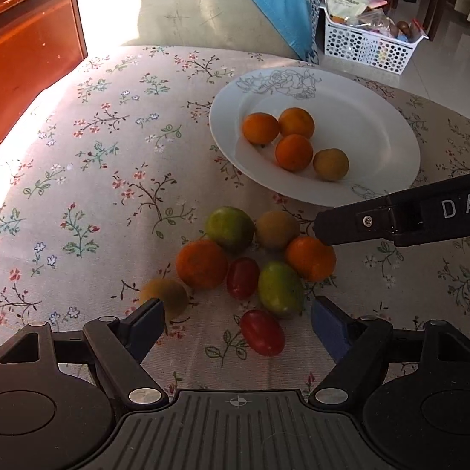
[request] How much is the width of the red tomato at <263, 333>?
(a) 1.5 inches (b) 0.8 inches
[reply] b
[request] What's the 3D distance the white plate at <356, 121> to the red tomato at <263, 333>?
(a) 3.4 inches (b) 9.4 inches (c) 15.6 inches (d) 5.7 inches
[reply] b
